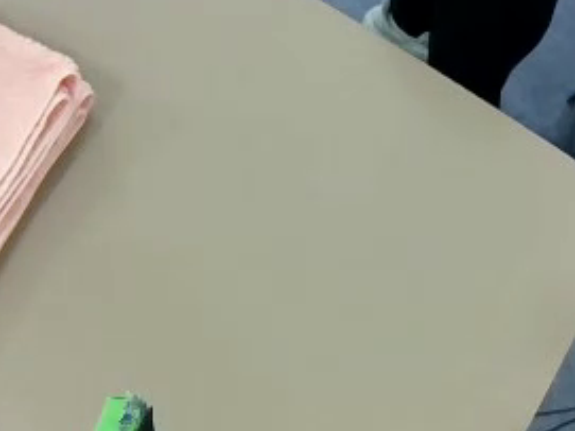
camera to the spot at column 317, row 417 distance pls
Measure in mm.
~665 millimeters
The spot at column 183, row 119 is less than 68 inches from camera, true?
yes
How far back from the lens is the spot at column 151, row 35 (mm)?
~753 millimeters
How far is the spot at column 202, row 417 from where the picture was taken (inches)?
~26.0 inches
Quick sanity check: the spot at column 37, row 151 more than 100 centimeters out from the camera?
no
